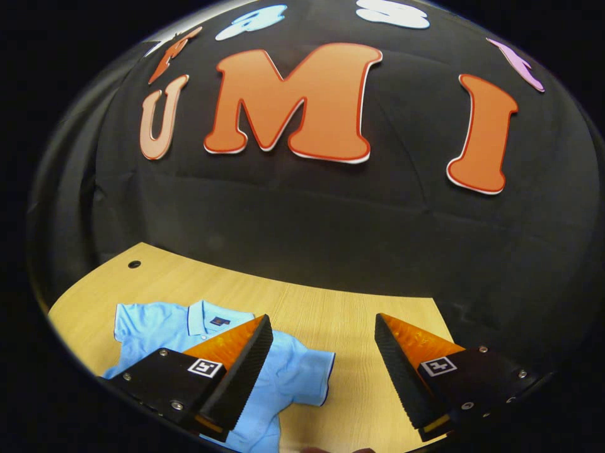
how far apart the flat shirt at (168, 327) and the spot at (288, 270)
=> About 33.6 cm
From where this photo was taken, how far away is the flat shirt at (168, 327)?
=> About 29.2 cm
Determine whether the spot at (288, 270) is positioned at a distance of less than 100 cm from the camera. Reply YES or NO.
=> YES
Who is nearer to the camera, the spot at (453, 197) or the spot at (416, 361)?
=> The spot at (416, 361)
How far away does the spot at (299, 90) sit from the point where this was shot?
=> About 29.2 cm
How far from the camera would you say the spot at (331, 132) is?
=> About 31.4 cm
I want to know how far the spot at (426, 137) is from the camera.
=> About 27.2 cm
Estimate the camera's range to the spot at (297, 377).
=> About 24.4 cm
